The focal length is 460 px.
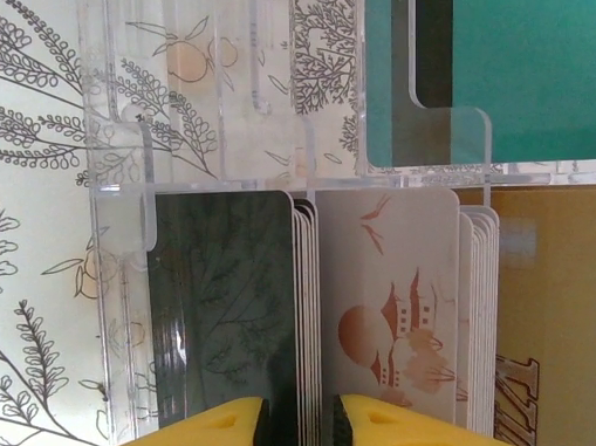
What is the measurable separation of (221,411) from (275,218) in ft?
0.120

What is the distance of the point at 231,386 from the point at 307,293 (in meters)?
0.027

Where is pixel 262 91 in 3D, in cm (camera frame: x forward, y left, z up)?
(14.2, 1.1, 4.0)

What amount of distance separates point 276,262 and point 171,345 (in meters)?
0.038

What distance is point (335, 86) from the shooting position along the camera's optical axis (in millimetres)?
158

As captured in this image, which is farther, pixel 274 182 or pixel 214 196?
pixel 274 182

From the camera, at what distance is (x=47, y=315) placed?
111 mm

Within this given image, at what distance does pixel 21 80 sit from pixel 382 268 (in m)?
0.092

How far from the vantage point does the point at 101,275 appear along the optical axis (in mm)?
117

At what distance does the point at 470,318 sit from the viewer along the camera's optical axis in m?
0.081

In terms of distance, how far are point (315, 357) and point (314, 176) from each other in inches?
2.95

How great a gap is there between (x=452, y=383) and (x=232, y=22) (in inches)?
4.46

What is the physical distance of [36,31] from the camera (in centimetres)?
10.8

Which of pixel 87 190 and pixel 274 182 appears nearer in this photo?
pixel 87 190

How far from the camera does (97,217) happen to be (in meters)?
0.117

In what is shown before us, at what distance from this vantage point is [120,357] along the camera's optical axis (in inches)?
4.75

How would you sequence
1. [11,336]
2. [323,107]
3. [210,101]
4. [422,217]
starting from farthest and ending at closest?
[323,107]
[210,101]
[11,336]
[422,217]

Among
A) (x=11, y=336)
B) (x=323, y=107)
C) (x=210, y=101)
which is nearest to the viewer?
(x=11, y=336)

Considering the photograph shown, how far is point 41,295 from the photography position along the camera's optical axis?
0.361 feet

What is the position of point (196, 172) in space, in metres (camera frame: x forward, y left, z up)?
(0.131, 0.029, 0.014)

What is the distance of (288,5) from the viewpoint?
0.146 m

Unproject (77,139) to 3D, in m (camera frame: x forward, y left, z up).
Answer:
(0.113, 0.055, 0.021)

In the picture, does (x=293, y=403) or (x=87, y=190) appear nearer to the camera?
(x=293, y=403)
